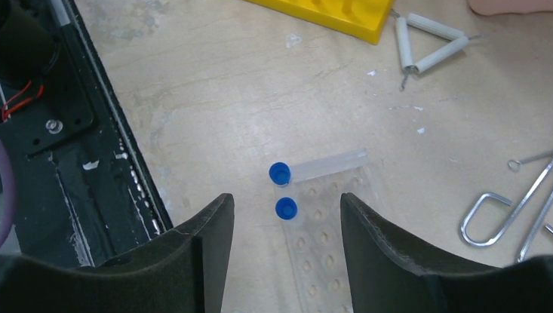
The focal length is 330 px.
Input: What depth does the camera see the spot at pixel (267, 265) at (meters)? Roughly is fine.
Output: 0.26
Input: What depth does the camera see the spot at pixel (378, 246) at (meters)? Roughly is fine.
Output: 0.08
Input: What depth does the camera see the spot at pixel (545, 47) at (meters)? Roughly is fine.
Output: 0.30
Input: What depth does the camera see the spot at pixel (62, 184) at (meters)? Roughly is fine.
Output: 0.30
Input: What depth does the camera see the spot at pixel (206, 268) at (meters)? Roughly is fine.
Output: 0.10
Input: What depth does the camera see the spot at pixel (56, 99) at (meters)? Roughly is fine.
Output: 0.32
